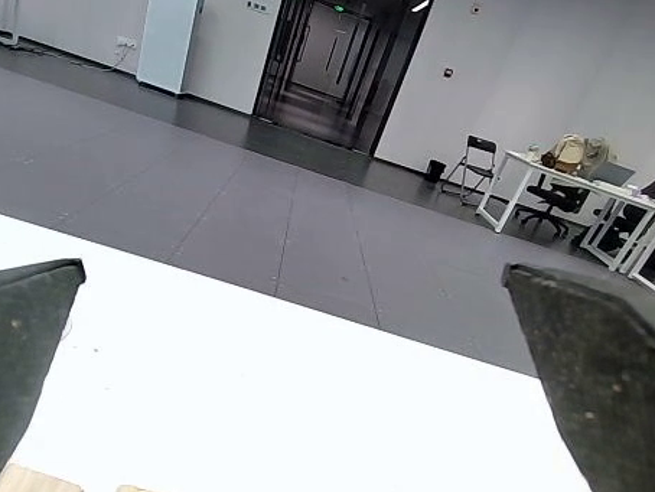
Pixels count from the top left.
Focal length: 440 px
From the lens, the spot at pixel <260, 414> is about 29.9 centimetres away.
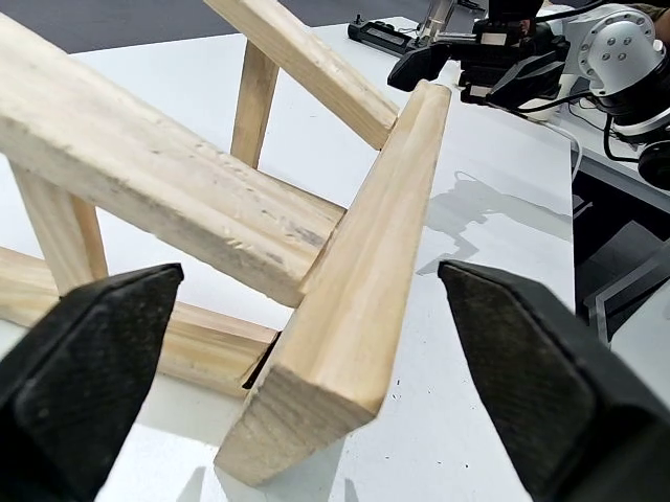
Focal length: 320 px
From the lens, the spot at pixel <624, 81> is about 30.3 centimetres away.
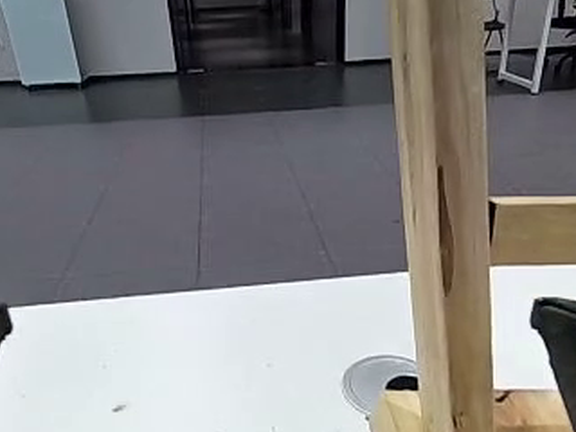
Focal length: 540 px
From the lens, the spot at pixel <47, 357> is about 37.0 centimetres away.
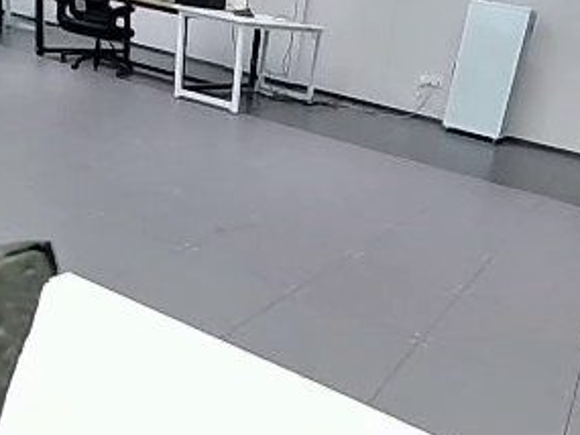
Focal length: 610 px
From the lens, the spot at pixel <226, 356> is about 50.4 centimetres away.
